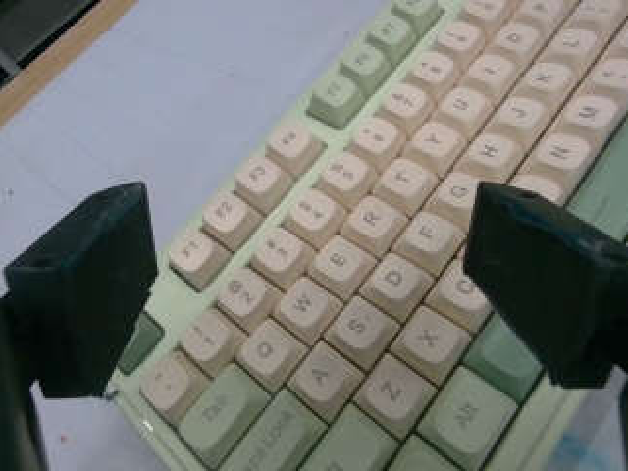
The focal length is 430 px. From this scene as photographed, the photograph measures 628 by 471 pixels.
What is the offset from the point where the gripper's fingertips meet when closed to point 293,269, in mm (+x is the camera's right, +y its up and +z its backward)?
(-5, -16, -37)

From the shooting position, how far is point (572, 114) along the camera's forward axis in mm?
149

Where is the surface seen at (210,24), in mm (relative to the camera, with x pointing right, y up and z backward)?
(-72, 147, -293)

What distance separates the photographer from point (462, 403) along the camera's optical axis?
116 millimetres

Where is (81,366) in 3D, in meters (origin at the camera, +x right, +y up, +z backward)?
(-0.040, -0.022, -0.070)

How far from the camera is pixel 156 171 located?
0.772 feet

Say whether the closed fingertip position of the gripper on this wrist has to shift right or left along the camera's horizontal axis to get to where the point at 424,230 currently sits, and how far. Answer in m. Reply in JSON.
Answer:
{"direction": "right", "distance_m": 0.038}

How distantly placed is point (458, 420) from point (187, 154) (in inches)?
7.43

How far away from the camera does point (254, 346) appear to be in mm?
135

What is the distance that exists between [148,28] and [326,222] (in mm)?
258

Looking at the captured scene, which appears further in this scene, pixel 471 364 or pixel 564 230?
pixel 471 364

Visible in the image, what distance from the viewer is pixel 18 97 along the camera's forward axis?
0.346 metres

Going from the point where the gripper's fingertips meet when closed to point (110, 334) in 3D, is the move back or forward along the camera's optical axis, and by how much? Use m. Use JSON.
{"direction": "back", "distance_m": 0.029}

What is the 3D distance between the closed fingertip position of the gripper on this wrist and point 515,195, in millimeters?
47

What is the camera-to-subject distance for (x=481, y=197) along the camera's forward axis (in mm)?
96

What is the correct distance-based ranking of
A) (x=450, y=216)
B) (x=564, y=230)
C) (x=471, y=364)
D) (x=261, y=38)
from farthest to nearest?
(x=261, y=38) → (x=450, y=216) → (x=471, y=364) → (x=564, y=230)

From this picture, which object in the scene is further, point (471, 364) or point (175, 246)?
point (175, 246)

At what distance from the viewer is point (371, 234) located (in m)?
0.145

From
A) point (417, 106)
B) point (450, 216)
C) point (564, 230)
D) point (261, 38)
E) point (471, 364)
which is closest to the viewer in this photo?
point (564, 230)

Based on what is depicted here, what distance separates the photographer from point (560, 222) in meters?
0.081

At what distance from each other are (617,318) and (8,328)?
0.317 feet

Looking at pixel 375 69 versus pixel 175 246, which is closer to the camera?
pixel 175 246

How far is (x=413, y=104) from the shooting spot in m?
0.164

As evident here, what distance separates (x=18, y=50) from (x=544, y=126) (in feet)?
5.349

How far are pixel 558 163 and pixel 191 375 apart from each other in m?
0.136

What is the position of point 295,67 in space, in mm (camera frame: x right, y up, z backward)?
(-11, 97, -246)

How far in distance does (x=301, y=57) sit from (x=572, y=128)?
154 mm
